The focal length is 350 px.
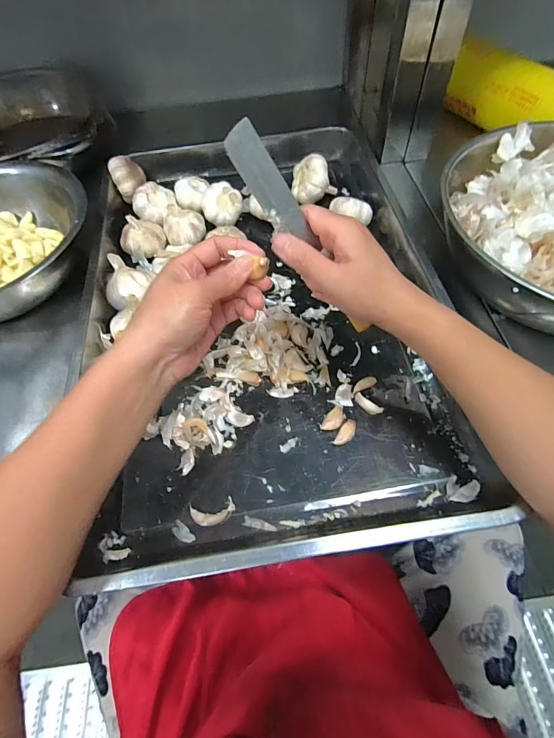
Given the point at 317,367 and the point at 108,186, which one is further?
the point at 108,186

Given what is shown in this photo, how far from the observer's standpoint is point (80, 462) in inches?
9.07

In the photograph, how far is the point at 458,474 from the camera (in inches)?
12.79

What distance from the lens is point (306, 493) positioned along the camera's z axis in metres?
0.325

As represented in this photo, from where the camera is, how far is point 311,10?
0.912 meters

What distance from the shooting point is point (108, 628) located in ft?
1.782

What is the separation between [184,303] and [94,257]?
9.81 inches

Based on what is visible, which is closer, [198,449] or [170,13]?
[198,449]

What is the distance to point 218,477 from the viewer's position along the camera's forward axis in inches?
13.19

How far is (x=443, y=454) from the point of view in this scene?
33.6 cm

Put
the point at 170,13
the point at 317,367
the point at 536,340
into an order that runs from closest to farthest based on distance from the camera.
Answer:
the point at 317,367 < the point at 536,340 < the point at 170,13

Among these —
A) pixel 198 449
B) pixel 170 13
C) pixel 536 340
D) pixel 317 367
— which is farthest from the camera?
pixel 170 13

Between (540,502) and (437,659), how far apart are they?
35.2cm

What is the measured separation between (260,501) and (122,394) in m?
0.158

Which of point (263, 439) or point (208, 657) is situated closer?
point (263, 439)

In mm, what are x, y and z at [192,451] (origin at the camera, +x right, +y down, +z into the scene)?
(-82, 81, 347)

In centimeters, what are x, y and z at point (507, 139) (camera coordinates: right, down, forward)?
(29.6, -29.6, 45.6)

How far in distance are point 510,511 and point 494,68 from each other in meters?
0.674

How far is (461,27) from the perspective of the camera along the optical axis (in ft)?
1.502

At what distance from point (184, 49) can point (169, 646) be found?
1.382 meters

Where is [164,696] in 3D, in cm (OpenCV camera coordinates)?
(-14.6, 42.8, 46.3)

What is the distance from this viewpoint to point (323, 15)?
2.982 ft

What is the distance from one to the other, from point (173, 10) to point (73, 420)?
3.975 feet
